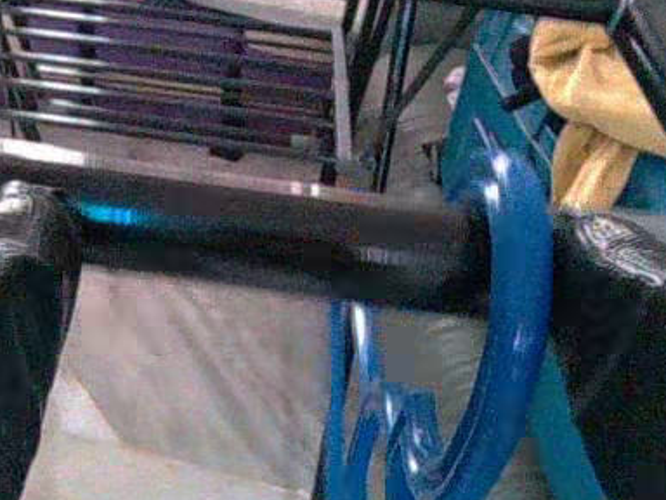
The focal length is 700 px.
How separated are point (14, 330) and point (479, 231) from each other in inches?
2.42

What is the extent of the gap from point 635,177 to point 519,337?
44.6 centimetres

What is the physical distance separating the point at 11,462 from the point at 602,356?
0.07 m

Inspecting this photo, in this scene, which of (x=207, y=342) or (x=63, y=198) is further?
(x=207, y=342)

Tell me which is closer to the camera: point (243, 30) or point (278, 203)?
point (278, 203)

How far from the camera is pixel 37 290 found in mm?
75

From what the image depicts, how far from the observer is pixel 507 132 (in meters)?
0.67

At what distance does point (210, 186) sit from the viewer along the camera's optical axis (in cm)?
10.3

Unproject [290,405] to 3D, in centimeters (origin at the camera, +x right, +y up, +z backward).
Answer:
(-6.5, -23.0, -105.5)

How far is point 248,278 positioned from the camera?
0.342 feet

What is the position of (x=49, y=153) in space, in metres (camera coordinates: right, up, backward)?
(-0.045, 0.015, -0.106)

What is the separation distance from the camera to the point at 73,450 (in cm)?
92.6

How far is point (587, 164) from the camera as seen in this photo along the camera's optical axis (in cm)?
51.3

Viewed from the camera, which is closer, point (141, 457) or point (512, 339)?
point (512, 339)

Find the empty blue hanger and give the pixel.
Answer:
[522, 285]

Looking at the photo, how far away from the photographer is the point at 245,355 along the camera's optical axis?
1.11 meters

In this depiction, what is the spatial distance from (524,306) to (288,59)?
79.7cm

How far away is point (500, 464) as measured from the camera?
3.70 inches
